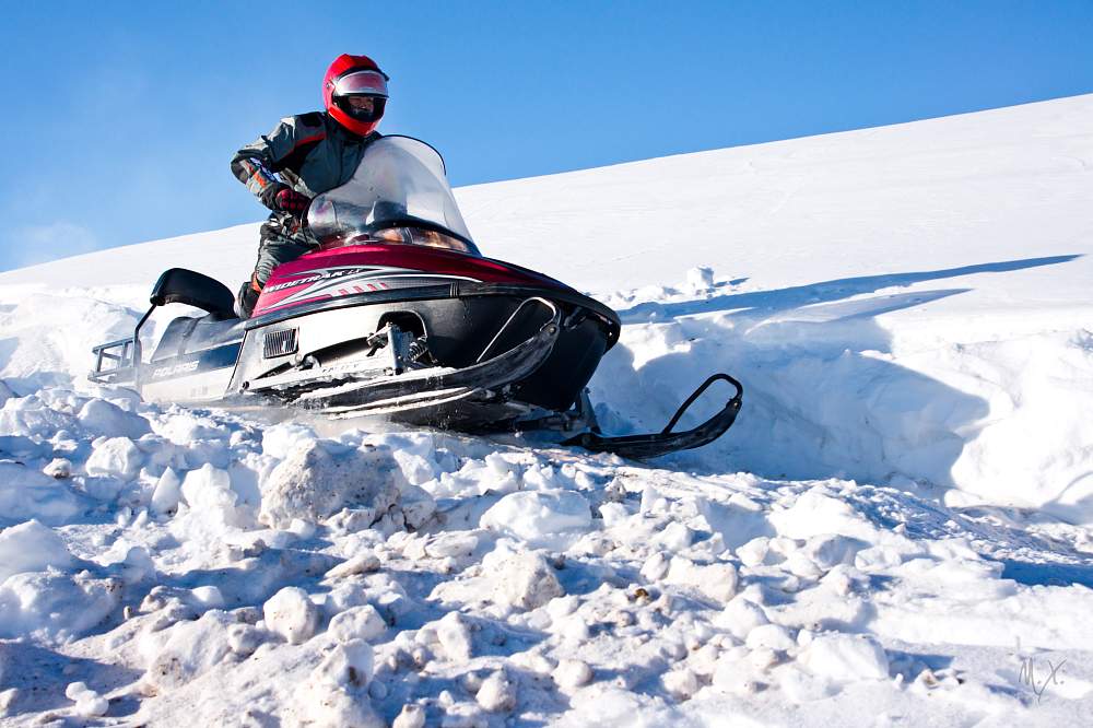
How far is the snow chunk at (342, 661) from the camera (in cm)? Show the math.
Edge pixels: (312, 673), (373, 673)
Physical size ≈ 11.4 cm
Size in pixels = 373 - 312 = 61 px
Focal length ≈ 960 px
Depth = focal length × physical size / size in pixels = 960 × 11.4 / 61 = 179.4 cm
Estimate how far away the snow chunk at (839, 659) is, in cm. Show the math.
Edge pixels: (800, 657), (887, 657)
Physical size ≈ 16.8 cm
Size in pixels = 887 - 800 = 87 px
Depth = focal length × physical size / size in pixels = 960 × 16.8 / 87 = 185.4 cm
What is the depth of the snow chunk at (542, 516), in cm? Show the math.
Edge pixels: (479, 520), (592, 514)
Physical size ≈ 33.4 cm
Size in pixels = √((592 - 479)² + (520 - 514)²) = 113 px
Depth = focal length × physical size / size in pixels = 960 × 33.4 / 113 = 283.8 cm
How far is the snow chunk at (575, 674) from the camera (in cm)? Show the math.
Edge pixels: (552, 674), (593, 674)
Physical size ≈ 8.1 cm
Size in pixels = 593 - 552 = 41 px
Depth = focal length × physical size / size in pixels = 960 × 8.1 / 41 = 189.7 cm
